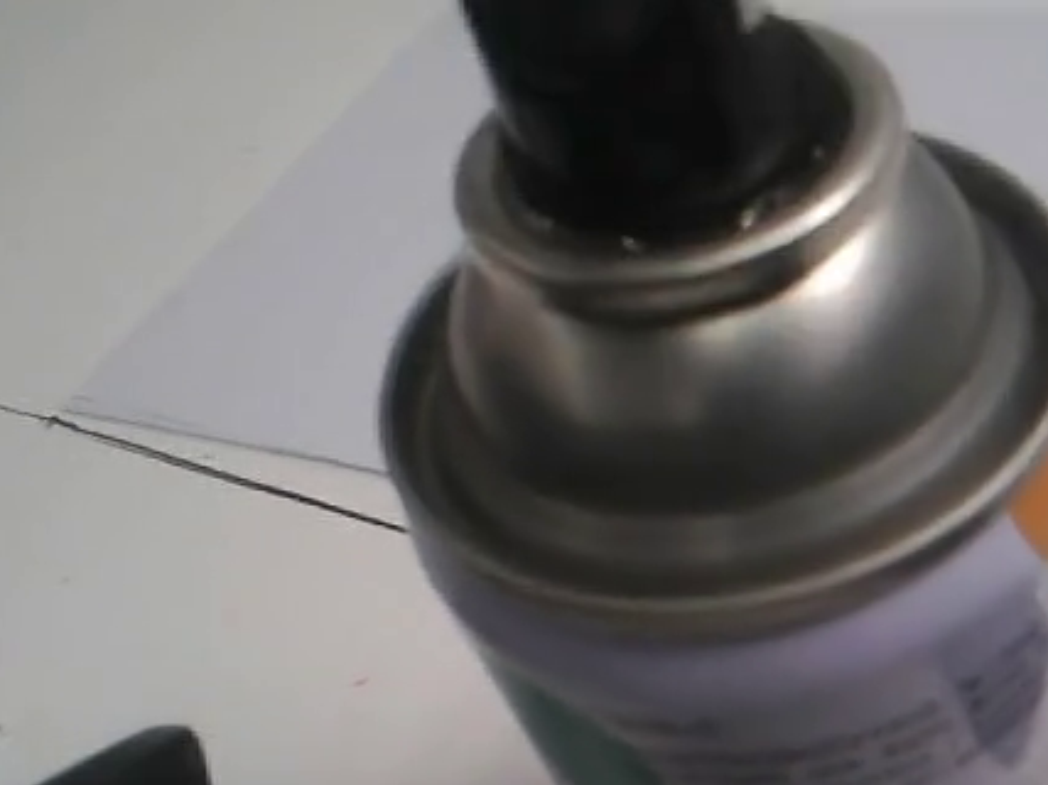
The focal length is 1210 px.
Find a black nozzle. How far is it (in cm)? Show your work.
Position in the image: (656, 116)
Opposite edges: (501, 120), (847, 120)
Size in the image = 847 - 501 = 346 px
Physical size ≈ 2.3 cm
Distance = focal length * physical size / size in the image = 1210 * 2.3 / 346 = 8.0 cm
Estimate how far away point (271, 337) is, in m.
0.331
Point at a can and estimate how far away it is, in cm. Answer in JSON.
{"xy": [749, 489], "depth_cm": 8.2}
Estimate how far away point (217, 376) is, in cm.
32.5
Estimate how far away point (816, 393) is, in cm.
8.2
